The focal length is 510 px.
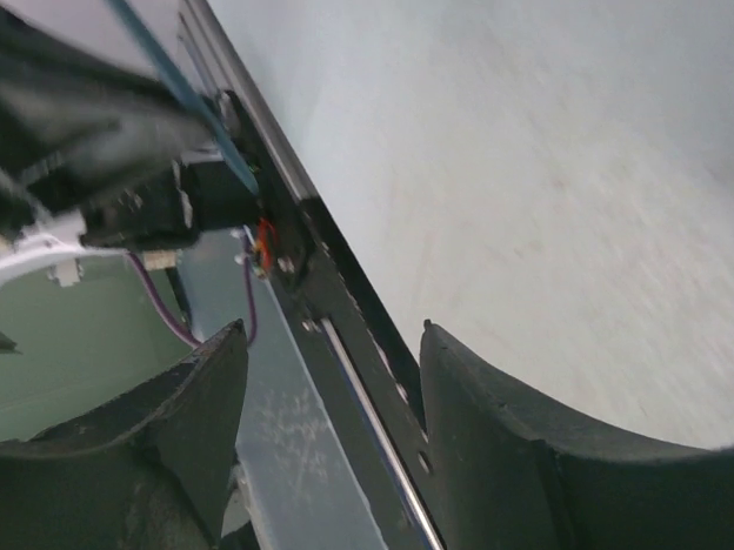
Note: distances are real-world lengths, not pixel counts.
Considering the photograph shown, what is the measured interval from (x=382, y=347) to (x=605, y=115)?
207 mm

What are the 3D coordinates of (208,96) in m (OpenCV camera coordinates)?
(-0.181, -0.203, 0.567)

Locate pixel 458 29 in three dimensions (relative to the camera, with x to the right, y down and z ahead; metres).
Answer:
(0.041, -0.112, 0.233)

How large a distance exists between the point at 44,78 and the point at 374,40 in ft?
0.578

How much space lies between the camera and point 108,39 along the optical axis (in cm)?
59.5

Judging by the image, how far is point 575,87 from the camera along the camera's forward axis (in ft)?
0.625

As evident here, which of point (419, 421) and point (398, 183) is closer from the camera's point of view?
point (398, 183)

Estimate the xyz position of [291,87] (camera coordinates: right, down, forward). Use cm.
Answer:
(-5.9, -14.6, 39.0)

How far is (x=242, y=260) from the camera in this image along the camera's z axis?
0.540m

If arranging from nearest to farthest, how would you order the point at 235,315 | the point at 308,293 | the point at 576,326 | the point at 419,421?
the point at 576,326
the point at 419,421
the point at 308,293
the point at 235,315

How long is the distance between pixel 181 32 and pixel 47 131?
19.76 inches

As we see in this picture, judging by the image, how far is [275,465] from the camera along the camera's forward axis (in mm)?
596

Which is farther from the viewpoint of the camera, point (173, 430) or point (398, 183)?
point (398, 183)

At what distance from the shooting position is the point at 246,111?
0.466m

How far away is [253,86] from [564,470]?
0.469m

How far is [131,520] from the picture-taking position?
0.061 meters

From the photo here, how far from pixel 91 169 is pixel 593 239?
0.667 feet

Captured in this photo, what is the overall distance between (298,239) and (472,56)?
21.9 cm

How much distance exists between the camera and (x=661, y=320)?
0.180 m

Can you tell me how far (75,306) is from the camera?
1.008m

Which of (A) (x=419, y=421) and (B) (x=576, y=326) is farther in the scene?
(A) (x=419, y=421)

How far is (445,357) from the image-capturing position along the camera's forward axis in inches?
4.52

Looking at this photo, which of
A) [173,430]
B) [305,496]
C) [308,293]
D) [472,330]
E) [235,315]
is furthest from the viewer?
[235,315]
